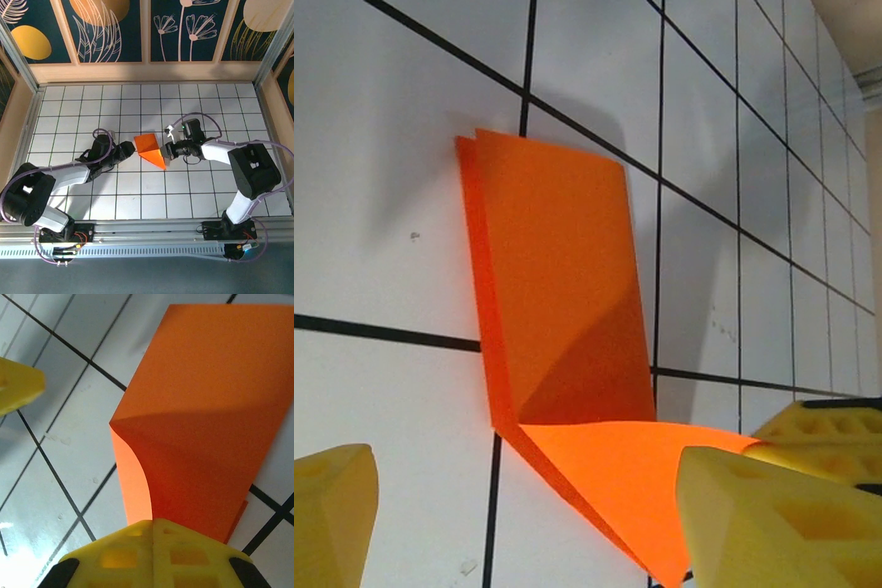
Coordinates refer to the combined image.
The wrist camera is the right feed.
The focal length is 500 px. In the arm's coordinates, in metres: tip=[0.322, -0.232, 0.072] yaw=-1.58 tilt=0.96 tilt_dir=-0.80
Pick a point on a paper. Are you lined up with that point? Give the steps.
Paper: pixel (558, 298)
Where the gripper would land if lowered straight down: (362, 436)
Gap right in the image ≈ 0.071 m
Gap up in the image ≈ 0.045 m
Image right, in the arm's axes = (cos(yaw), sin(yaw)) = (cos(-1.58), sin(-1.58)) = (-0.009, -1.000)
Image up, in the arm's axes = (-sin(yaw), cos(yaw)) = (1.000, -0.009)
Move = gap right × image right + gap up × image up = 0.071 × (-0.009, -1.000) + 0.045 × (1.000, -0.009) = (0.044, -0.071) m
New position = tip + move = (0.322, -0.232) + (0.044, -0.071) = (0.366, -0.303) m
Distance to move = √(0.044² + (-0.071)²) = 0.084 m
Lined up (within 0.02 m)? 0.084 ≥ 0.02, so no
